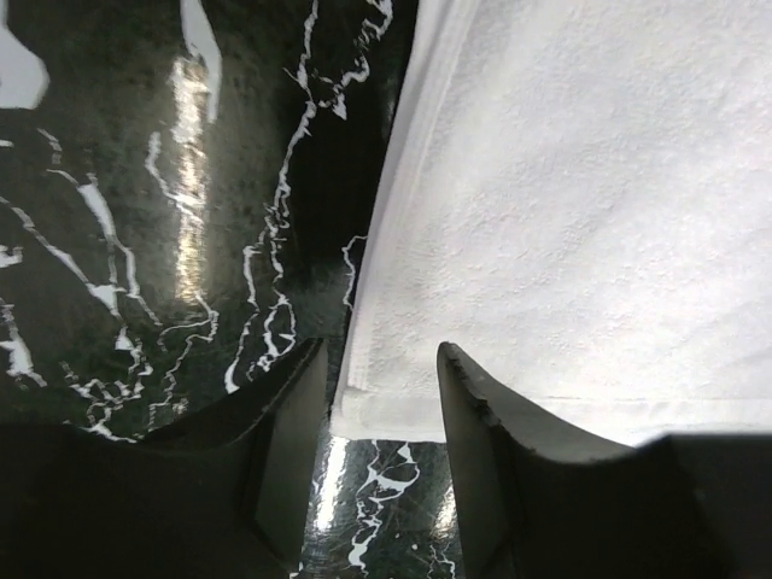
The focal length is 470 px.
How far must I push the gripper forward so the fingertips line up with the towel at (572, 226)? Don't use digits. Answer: five centimetres
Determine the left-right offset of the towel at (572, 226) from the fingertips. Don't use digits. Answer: right: seven centimetres
